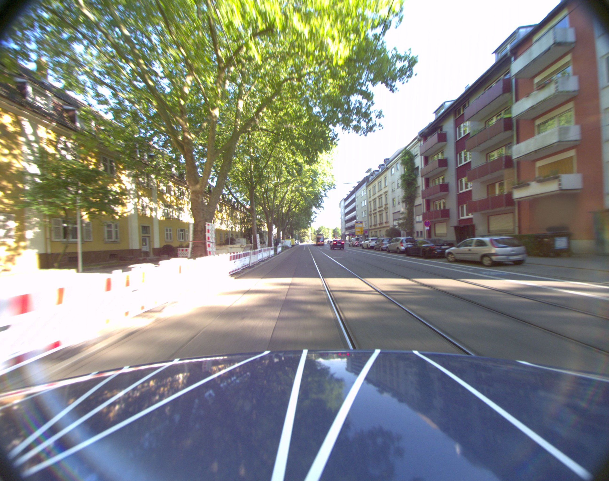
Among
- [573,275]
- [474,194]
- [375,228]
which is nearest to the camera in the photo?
[573,275]

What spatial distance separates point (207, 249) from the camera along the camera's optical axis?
11514 mm

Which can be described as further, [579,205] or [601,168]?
[579,205]

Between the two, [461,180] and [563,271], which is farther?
[461,180]

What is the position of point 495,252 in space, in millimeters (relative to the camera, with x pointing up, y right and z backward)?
(-430, 8680, -9794)

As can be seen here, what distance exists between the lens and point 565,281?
7424mm

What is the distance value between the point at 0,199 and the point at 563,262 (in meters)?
30.3

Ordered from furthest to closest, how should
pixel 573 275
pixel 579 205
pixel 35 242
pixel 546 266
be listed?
1. pixel 35 242
2. pixel 579 205
3. pixel 546 266
4. pixel 573 275

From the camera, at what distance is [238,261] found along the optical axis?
1113 cm

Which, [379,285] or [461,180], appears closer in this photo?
[379,285]

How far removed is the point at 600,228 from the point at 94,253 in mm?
32948

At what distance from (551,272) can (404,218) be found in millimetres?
22782

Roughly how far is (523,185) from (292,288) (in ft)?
54.0

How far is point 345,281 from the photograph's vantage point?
8678mm

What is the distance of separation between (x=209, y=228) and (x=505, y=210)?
2126cm

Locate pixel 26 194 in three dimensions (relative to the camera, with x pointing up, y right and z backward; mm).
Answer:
(2944, -17064, -13088)

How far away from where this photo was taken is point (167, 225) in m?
26.3

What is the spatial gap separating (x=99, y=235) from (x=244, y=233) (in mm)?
43239

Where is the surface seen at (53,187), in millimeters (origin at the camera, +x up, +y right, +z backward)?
(3184, -14589, -12373)

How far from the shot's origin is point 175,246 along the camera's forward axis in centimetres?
2781

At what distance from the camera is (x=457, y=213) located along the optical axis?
74.2 ft

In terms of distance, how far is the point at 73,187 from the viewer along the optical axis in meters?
12.6

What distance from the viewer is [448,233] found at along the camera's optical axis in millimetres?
24125
